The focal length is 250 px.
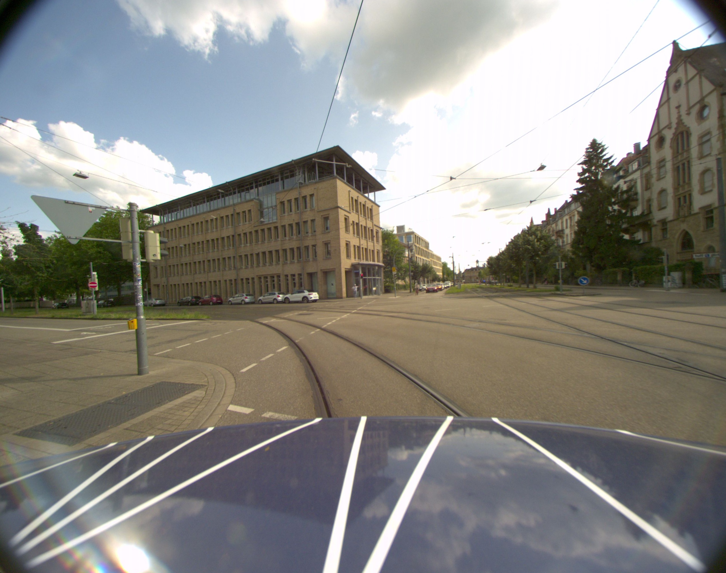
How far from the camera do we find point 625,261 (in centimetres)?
3485

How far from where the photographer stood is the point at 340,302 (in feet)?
87.9

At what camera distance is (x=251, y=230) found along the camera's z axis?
3749 centimetres

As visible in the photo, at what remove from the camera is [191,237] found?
43.5 m

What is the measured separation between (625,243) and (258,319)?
45.5 m

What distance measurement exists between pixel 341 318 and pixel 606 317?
11.0m

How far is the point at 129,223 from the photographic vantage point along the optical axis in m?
4.85

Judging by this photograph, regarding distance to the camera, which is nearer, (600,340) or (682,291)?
(600,340)

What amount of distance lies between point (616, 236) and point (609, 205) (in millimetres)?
4553

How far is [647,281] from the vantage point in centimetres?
2612

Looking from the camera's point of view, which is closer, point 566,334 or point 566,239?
point 566,334

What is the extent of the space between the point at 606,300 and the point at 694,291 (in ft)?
37.9

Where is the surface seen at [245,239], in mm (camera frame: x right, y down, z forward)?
(-17997, -7581, 38467)

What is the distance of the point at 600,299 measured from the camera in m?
16.5

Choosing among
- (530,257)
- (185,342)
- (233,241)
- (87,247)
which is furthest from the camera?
(233,241)

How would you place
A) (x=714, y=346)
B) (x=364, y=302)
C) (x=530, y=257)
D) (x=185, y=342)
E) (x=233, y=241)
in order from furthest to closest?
(x=233, y=241)
(x=530, y=257)
(x=364, y=302)
(x=185, y=342)
(x=714, y=346)

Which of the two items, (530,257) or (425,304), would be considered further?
(530,257)

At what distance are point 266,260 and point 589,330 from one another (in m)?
36.6

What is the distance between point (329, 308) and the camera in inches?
783

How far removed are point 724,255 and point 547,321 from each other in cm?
2582

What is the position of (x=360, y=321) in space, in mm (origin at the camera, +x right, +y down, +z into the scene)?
(-174, 1506, 12087)

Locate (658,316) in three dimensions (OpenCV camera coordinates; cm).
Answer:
(1080, 101, 936)

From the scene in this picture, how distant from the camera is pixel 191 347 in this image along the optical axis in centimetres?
817
